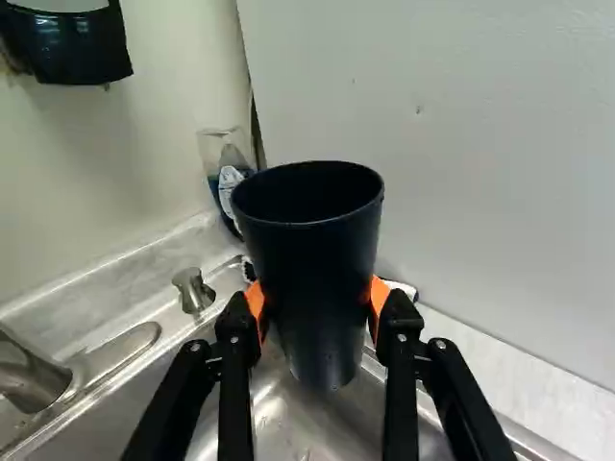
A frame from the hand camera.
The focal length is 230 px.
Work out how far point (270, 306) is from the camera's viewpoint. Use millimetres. Its depth is about 140 mm.
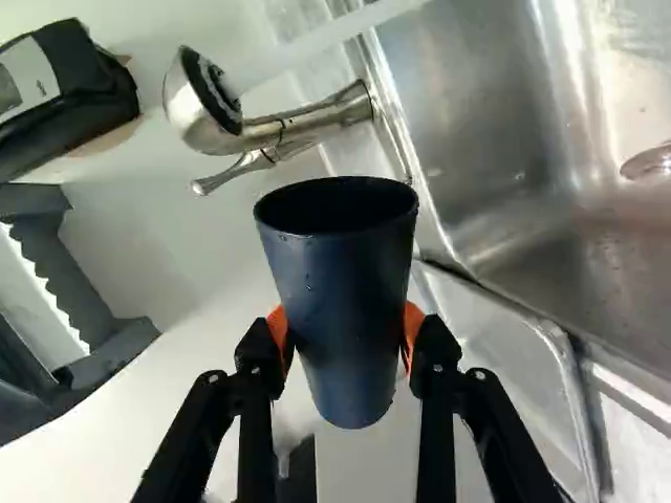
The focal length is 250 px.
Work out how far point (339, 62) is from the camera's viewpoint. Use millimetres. Its depth is about 391 mm.
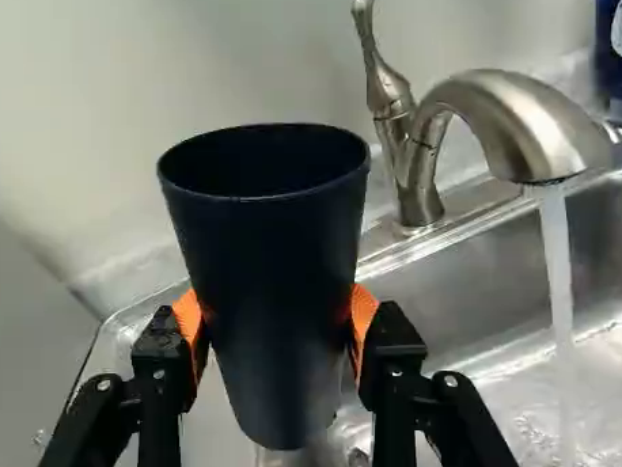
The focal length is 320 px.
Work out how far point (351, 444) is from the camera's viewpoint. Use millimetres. Its depth is about 434 mm.
